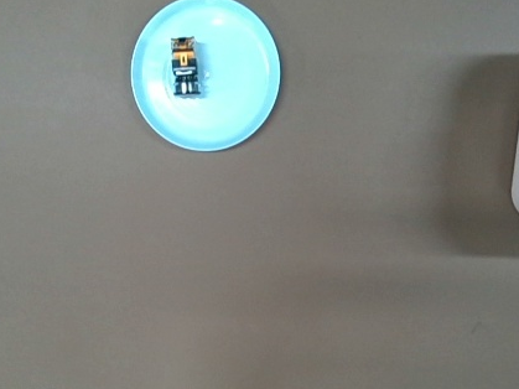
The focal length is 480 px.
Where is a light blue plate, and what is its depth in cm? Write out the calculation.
Position in the image: (237, 47)
Edges: (131, 73), (279, 73)
Apparent size = 279 - 131 = 148 px
Real size: about 18.3 cm
Distance = focal length * real size / apparent size = 480 * 18.3 / 148 = 59.4 cm
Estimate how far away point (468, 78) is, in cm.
59.7
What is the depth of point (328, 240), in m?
0.647
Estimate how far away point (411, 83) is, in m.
0.601
